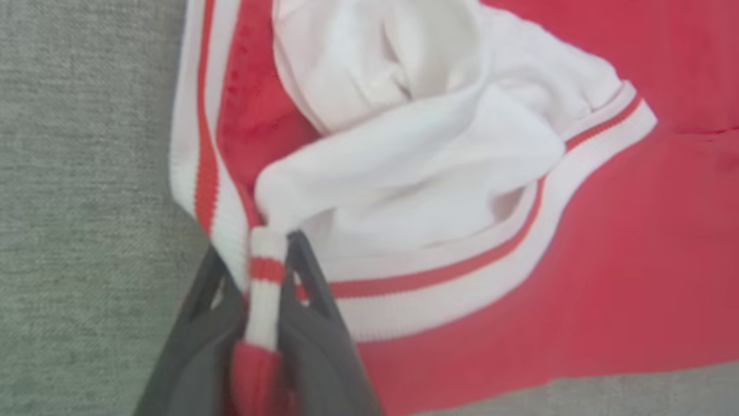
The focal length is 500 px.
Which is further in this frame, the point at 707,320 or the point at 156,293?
the point at 707,320

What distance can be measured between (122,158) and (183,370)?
6.6 cm

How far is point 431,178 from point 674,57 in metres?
0.13

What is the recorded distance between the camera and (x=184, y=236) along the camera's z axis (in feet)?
0.39

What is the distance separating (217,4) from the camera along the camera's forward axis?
0.352ft

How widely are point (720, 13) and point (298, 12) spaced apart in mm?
182

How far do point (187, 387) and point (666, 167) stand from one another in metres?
0.18

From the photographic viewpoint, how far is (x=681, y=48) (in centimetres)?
19.8

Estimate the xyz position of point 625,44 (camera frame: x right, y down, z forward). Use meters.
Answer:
(0.086, -0.056, 0.183)

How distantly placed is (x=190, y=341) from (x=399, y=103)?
6.9 cm

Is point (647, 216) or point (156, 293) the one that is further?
point (647, 216)

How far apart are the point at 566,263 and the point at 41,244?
0.500ft

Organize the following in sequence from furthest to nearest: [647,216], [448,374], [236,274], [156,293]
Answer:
[647,216] > [448,374] > [156,293] > [236,274]

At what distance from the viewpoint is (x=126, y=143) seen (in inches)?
4.43

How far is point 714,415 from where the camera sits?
22.3 centimetres

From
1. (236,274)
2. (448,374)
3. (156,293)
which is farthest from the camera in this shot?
(448,374)

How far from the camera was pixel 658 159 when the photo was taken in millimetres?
187

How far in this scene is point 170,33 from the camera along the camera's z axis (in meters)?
0.12

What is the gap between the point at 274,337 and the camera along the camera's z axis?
7.7cm

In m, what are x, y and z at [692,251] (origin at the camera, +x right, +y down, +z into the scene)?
(0.116, 0.016, 0.200)

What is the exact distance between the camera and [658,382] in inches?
8.02

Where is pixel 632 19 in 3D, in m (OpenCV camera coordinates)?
(0.090, -0.065, 0.186)

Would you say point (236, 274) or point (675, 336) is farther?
point (675, 336)
